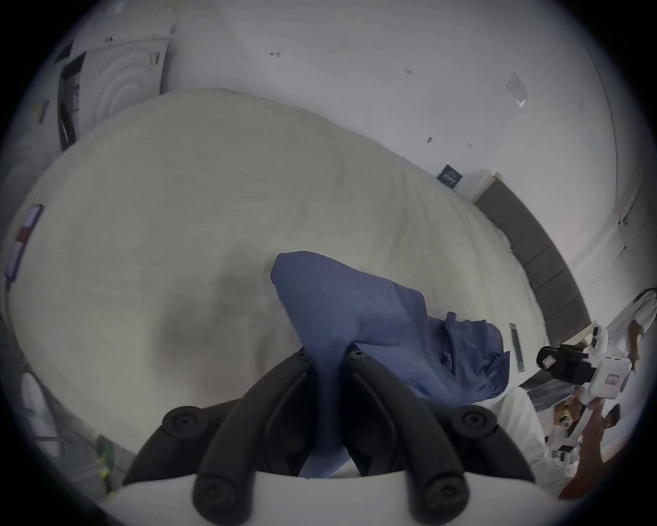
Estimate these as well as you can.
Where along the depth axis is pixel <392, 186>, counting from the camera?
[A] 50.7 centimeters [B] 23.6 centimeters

[A]

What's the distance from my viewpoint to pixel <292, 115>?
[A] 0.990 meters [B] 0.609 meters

[B]

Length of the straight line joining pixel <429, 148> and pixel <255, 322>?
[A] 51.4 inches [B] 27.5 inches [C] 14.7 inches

[A]

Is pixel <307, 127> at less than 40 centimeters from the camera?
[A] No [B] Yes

[A]

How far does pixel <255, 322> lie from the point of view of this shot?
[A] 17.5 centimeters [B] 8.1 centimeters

[A]

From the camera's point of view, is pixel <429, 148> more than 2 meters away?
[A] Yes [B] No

[B]

